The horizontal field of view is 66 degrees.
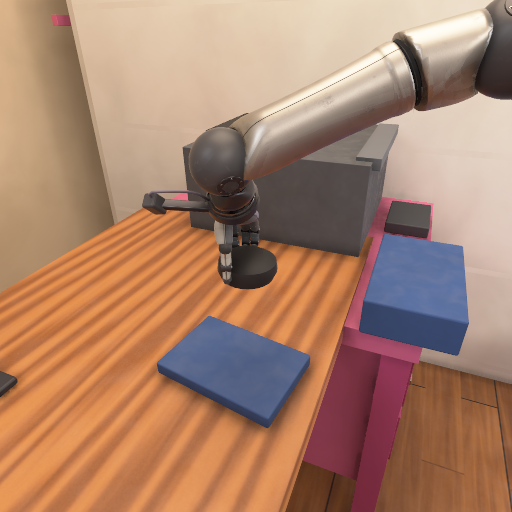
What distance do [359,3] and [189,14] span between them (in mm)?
604

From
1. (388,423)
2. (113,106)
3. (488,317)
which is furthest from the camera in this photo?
(113,106)

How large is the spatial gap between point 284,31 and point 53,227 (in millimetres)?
1523

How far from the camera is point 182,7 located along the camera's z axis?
4.607ft

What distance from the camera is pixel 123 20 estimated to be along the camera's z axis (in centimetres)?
151.4

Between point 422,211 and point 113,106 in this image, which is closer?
point 422,211

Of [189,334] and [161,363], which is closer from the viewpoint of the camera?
[161,363]

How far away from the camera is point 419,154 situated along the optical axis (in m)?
1.326

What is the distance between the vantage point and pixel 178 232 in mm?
1146

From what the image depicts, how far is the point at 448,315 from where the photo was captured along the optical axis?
688mm

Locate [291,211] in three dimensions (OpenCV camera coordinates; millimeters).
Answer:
(93, -116, 1019)

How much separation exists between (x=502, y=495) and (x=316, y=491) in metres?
0.579

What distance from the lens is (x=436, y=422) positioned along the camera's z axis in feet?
4.753

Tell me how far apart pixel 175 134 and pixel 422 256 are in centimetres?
118.8

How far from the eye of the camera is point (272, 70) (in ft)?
4.543

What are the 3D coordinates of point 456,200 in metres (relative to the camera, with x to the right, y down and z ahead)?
(0.693, -0.192, 1.348)

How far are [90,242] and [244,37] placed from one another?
886 mm

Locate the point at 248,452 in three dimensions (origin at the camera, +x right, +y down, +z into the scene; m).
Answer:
(-0.010, 0.274, 0.545)

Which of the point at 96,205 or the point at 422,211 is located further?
the point at 96,205

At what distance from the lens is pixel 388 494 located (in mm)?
1228

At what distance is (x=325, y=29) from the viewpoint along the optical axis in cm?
126.1

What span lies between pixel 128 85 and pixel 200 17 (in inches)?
17.26

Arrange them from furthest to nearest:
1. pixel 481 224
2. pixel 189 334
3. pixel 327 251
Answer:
pixel 481 224
pixel 327 251
pixel 189 334
